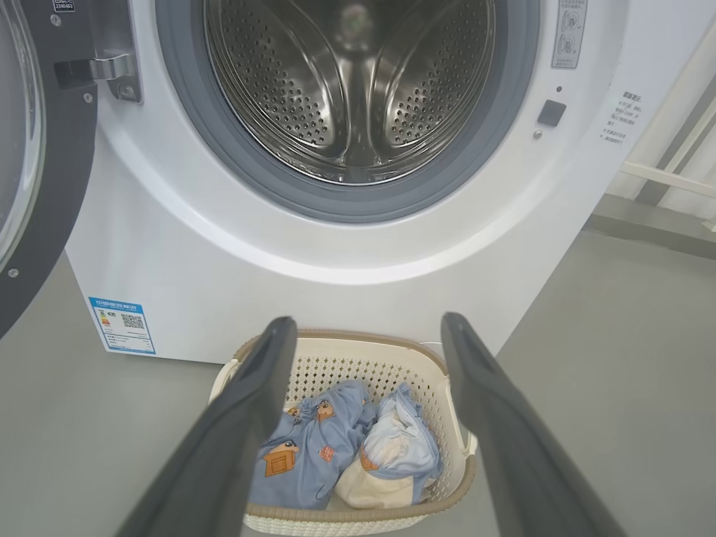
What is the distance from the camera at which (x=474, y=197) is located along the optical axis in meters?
0.400

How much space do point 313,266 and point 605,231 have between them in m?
1.286

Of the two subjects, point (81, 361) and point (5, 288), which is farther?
point (81, 361)

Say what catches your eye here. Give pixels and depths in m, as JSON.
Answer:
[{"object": "basket", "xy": [349, 342], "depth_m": 0.510}, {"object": "open door", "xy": [51, 186], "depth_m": 0.278}]

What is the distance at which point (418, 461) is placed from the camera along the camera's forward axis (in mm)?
415

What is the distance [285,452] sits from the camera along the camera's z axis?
445mm

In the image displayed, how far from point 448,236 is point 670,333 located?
32.88 inches

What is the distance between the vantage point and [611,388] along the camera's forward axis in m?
0.687

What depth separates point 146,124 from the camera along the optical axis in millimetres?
347

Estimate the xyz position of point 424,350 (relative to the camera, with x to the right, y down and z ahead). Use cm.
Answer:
(9.3, 11.4, 50.6)

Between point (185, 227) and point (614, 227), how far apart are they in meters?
1.428

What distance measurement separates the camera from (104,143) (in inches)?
13.55

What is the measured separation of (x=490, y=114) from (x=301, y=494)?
0.454 meters

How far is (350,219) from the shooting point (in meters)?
0.418

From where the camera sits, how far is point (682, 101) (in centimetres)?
109.8

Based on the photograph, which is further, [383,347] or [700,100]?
[700,100]

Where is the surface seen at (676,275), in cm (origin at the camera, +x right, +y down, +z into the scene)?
(102.4, 2.4, 109.9)
